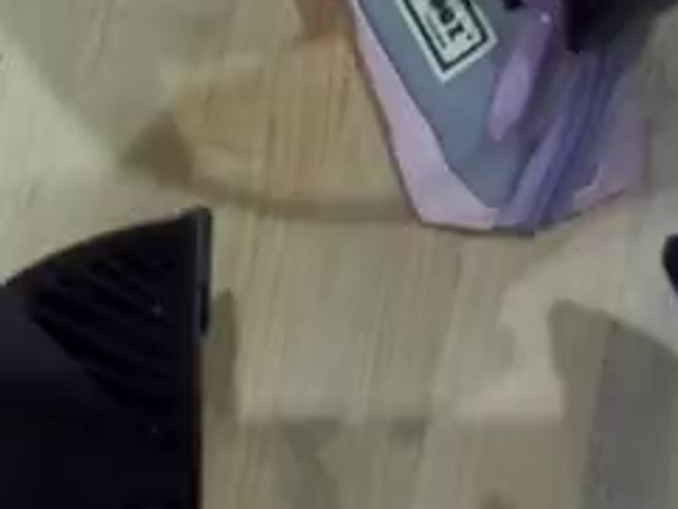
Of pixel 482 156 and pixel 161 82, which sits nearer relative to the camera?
pixel 482 156

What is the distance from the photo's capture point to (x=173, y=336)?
0.510ft

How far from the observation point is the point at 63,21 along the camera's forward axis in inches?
13.42

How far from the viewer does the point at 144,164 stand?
0.329 metres

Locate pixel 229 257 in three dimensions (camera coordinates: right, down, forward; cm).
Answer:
(-3.5, 0.1, 32.2)

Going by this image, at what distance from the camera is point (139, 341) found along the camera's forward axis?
6.02 inches

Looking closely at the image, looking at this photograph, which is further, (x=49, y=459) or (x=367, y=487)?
(x=367, y=487)

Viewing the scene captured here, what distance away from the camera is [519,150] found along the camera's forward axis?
28.4cm

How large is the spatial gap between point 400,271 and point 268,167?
0.054 metres

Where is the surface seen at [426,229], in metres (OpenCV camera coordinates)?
(0.027, -0.008, 0.326)

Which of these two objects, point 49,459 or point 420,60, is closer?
point 49,459

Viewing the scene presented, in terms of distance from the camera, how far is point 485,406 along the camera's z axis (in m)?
0.314

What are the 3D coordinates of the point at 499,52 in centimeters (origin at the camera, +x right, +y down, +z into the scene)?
(4.2, -5.4, 27.8)

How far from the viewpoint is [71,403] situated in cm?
13.8

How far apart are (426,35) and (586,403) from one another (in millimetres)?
118

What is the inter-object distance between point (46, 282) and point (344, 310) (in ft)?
0.542

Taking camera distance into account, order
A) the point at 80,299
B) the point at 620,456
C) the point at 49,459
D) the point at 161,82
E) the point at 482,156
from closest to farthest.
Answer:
the point at 49,459, the point at 80,299, the point at 482,156, the point at 620,456, the point at 161,82

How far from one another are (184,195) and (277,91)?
0.047 m

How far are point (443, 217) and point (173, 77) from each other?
0.101m

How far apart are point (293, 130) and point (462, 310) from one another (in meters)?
0.078

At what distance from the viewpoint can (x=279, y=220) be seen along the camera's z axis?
326 mm

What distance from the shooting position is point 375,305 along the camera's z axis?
0.320 meters

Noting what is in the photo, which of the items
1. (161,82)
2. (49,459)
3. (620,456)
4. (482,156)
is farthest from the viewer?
(161,82)
